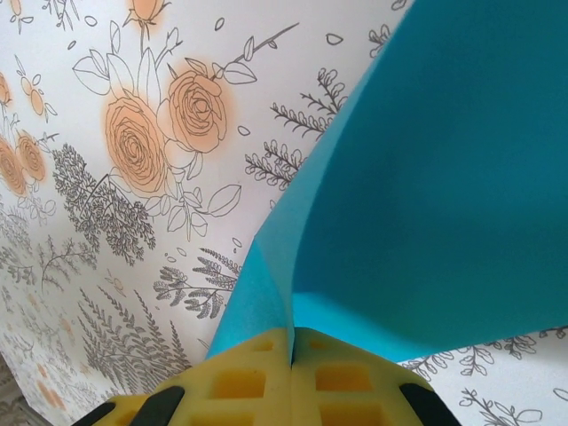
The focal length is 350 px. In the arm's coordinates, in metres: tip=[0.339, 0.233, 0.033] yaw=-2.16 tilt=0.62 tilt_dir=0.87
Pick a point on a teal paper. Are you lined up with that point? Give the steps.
Teal paper: pixel (414, 240)
Going straight down, the gripper lands at: (321, 312)
Error right in the image ≈ 0.024 m
Error up in the image ≈ 0.029 m
Image right, in the arm's axes = (cos(yaw), sin(yaw)) = (cos(-2.16), sin(-2.16)) = (-0.556, -0.831)
Image up, in the arm's axes = (-sin(yaw), cos(yaw)) = (0.831, -0.556)
Move = error right × image right + error up × image up = 0.024 × (-0.556, -0.831) + 0.029 × (0.831, -0.556) = (0.011, -0.036) m
Target = tip + move = (0.339, 0.233) + (0.011, -0.036) = (0.350, 0.197) m
Distance to move = √(0.011² + (-0.036)²) = 0.038 m
Lined up (within 0.02 m)? 0.038 ≥ 0.02, so no
